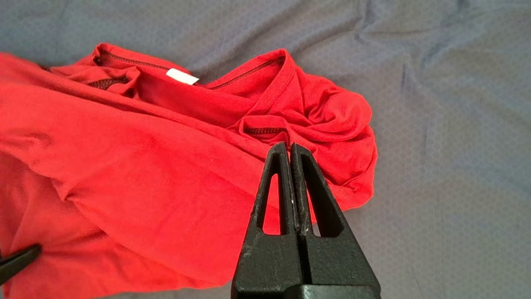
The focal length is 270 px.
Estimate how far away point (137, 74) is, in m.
0.262
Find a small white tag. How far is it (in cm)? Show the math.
Position in the image: (185, 78)
Edges: (167, 71), (195, 82)
Size in pixels = sqrt((195 - 167)**2 + (82 - 71)**2) = 30 px
True size ~ 2.9 cm
Distance from the camera = focal length * true size / size in pixels = 270 * 2.9 / 30 = 26.1 cm
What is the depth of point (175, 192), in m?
0.235
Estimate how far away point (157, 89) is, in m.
0.279
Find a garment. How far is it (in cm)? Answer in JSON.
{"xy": [133, 146], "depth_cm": 22.7}
